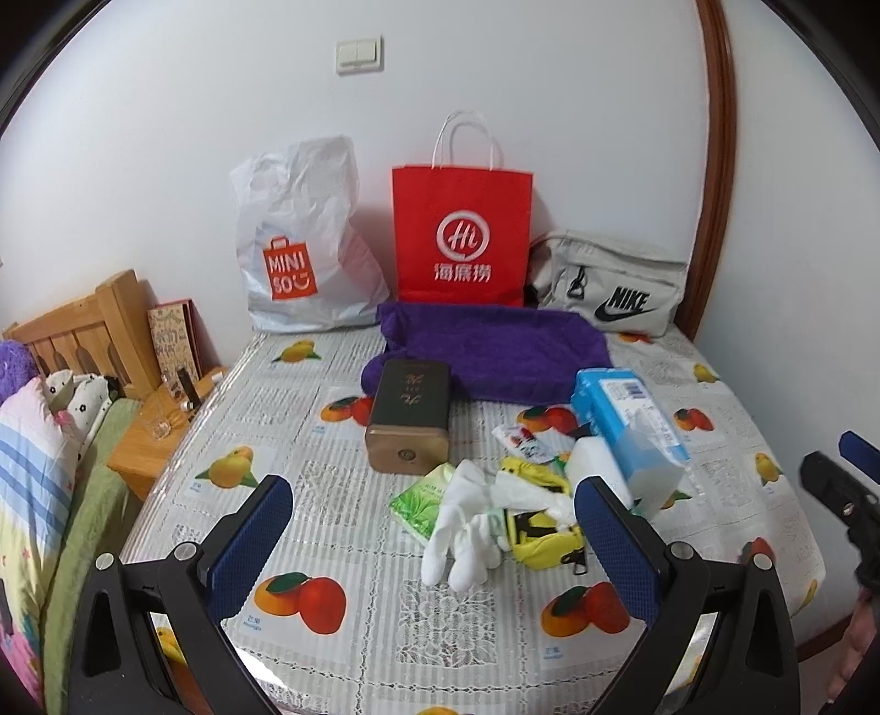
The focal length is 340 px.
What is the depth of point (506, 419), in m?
0.410
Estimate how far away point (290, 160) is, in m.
0.367
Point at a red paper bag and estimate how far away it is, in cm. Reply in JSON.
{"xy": [461, 231], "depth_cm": 51.4}
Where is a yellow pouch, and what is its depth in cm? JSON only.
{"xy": [541, 530], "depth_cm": 26.2}
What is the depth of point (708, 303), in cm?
63.4
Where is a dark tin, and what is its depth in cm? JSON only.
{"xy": [409, 414], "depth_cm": 32.7}
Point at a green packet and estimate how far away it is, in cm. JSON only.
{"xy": [418, 503], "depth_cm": 28.5}
